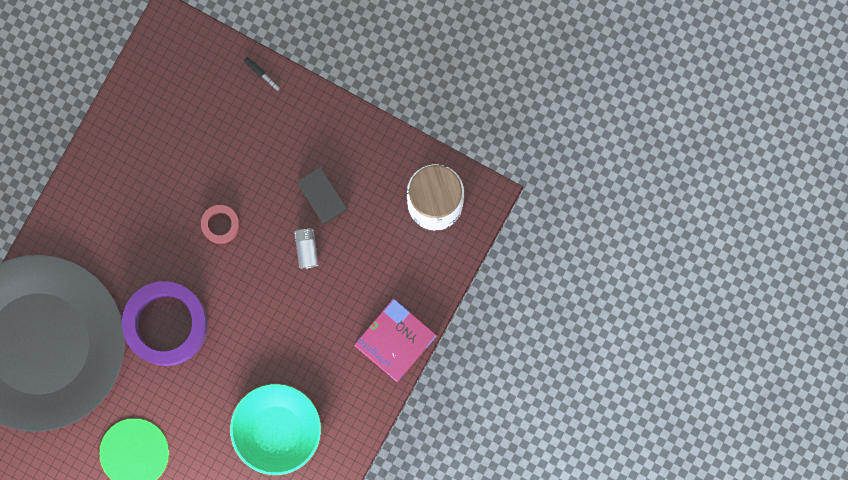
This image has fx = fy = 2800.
Query: how far away is the bowl at (275, 429) from the camera in this shot
Reply in plain English.
Result: From the lens, the bowl at (275, 429) is about 3.72 meters away.
Query: Depth of pixel (367, 88) minus depth of pixel (44, 285)? Reply in plain English.
Result: Subtracting the depth of pixel (44, 285) from that of pixel (367, 88) gives 0.64 meters.
Query: Which is closest to the camera between pixel (810, 473) and the box at (395, 340)? Reply in plain English.
Result: Pixel (810, 473) and the box at (395, 340) differ in depth, and the closer of them is the box at (395, 340).
